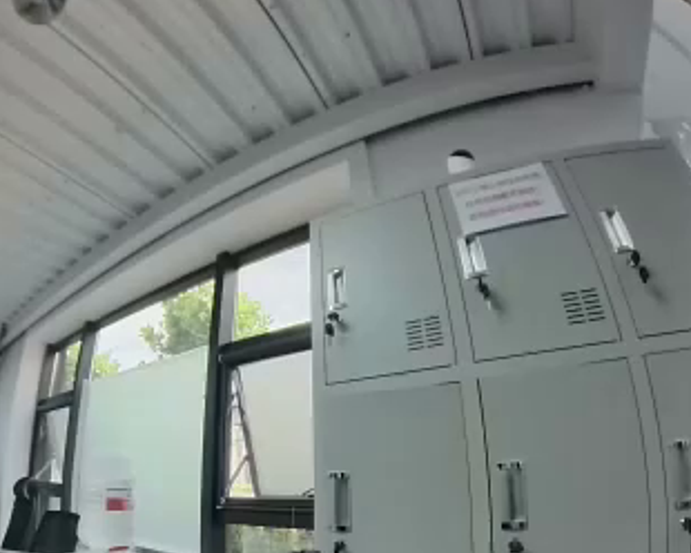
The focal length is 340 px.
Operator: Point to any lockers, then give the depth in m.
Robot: (551, 460), 0.44 m
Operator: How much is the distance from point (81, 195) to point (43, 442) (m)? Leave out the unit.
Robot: 2.43
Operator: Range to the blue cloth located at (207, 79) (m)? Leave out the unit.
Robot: not visible
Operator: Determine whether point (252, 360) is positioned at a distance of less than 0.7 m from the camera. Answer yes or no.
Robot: no
